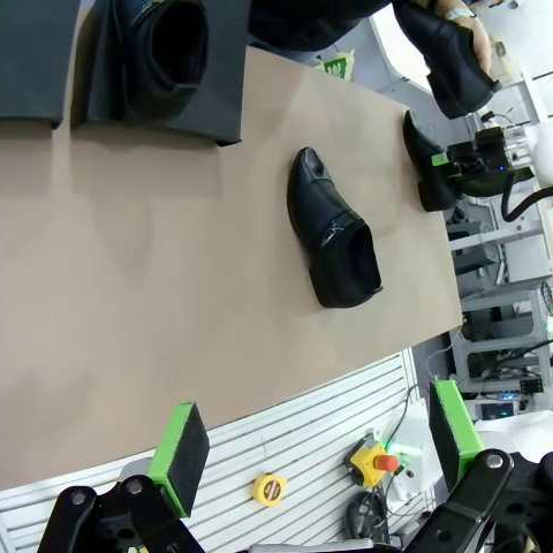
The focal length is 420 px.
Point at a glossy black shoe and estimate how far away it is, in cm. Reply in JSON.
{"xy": [335, 239], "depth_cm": 61.9}
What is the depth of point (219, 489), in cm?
63.9
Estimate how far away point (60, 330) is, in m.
0.39
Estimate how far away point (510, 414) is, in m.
2.57
